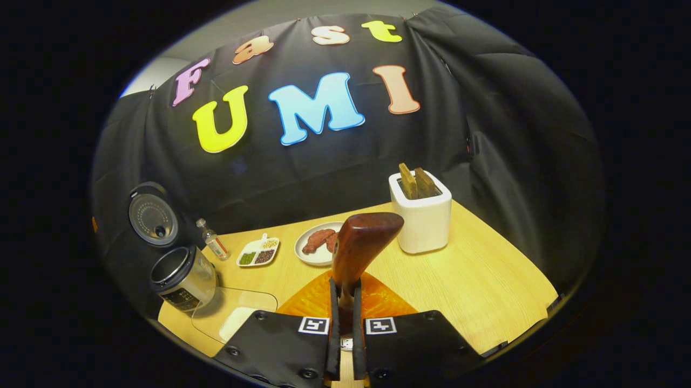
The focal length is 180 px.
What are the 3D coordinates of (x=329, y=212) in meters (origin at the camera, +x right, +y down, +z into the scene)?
(-0.081, 0.075, 0.799)

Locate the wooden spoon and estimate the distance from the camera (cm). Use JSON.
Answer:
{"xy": [359, 248], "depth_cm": 8.2}

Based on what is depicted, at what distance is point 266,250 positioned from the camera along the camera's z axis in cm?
51.9

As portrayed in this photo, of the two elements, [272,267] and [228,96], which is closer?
[272,267]

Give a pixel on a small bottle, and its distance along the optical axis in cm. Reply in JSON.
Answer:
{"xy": [212, 240], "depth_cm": 47.8}

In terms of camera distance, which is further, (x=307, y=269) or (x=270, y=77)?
(x=270, y=77)

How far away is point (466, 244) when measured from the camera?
1.150ft

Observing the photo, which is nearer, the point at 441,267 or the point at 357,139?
the point at 441,267

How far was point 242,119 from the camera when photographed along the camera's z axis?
0.577 m

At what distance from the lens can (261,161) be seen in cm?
67.5

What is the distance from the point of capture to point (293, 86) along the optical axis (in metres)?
0.581

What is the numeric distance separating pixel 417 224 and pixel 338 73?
0.757 meters

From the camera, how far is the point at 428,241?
36.3 centimetres

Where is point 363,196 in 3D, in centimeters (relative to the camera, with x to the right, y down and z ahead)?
(7.2, -0.4, 79.3)

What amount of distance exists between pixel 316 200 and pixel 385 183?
32.2cm

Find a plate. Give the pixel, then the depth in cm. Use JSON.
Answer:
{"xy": [313, 258], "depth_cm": 46.2}

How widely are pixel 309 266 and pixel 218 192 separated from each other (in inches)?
24.42

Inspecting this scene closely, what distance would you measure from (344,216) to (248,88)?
2.597ft

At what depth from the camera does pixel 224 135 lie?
0.585m

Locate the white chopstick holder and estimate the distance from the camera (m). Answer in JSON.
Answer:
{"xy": [421, 215], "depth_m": 0.330}

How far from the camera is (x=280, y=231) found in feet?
2.121

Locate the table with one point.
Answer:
[486, 291]
